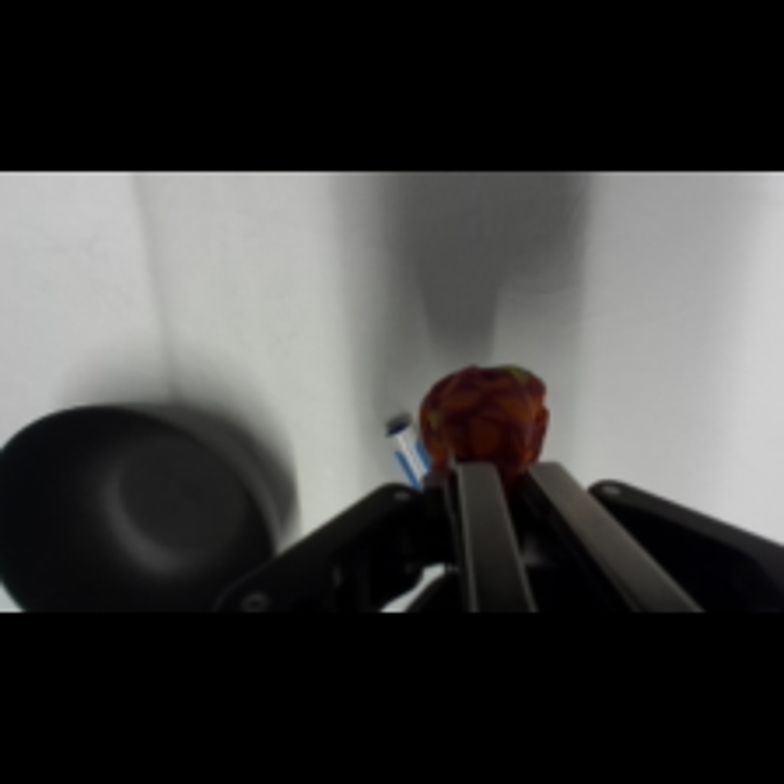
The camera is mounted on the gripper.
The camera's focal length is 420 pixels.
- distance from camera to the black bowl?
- 295 millimetres.
